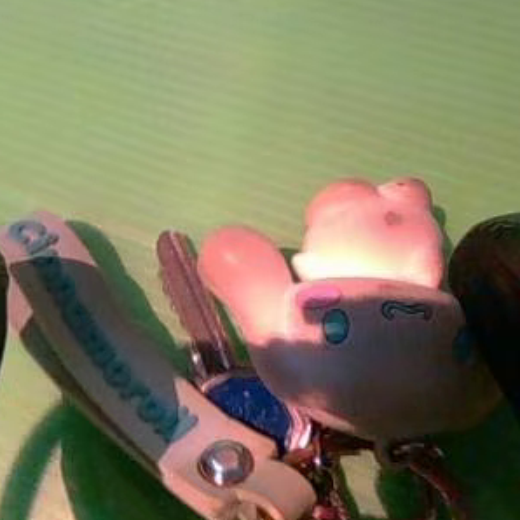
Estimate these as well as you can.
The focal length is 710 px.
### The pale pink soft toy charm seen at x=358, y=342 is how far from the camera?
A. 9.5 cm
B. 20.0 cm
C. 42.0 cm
A

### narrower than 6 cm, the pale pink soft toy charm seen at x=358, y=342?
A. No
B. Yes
B

